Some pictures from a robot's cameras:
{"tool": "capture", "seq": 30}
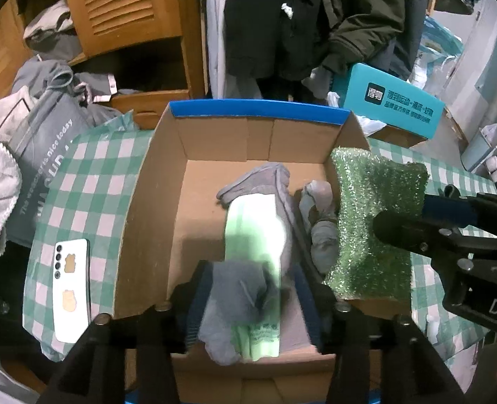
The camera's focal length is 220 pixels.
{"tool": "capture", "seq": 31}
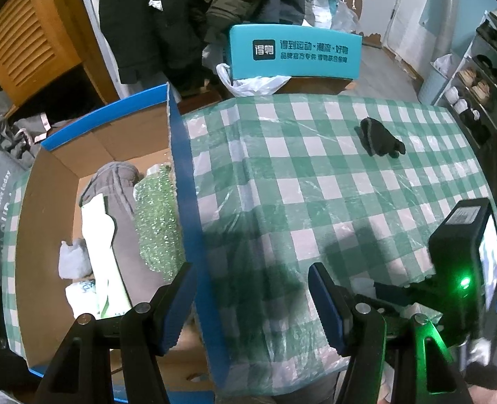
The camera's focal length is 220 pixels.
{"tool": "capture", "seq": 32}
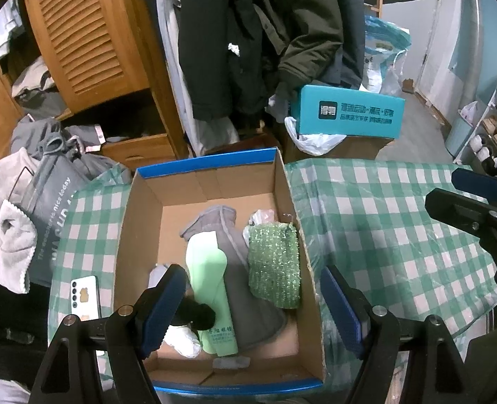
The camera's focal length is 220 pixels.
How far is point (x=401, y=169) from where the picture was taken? about 0.396 meters
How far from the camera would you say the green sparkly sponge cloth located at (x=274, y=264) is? about 0.251 meters
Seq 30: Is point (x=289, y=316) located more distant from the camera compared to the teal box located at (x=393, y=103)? no
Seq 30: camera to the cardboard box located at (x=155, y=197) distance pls about 0.211 meters
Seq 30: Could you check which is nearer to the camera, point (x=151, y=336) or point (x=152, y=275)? point (x=151, y=336)
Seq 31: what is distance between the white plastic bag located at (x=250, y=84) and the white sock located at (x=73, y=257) about 0.477 meters
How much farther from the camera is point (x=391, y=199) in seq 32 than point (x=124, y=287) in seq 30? 0.236 meters
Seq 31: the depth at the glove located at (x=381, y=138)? about 0.280 meters
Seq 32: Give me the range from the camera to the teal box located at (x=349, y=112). about 0.499 meters
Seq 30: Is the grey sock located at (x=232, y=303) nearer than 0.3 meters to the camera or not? yes
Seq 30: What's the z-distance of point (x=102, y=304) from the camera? about 0.219 meters
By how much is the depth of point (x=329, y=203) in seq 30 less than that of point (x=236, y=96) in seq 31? 0.224 meters
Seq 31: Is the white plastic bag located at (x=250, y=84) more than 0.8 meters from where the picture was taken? no
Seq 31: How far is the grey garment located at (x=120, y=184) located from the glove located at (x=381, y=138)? about 0.375 meters
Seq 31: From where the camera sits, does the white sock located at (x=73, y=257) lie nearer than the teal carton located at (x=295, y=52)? yes
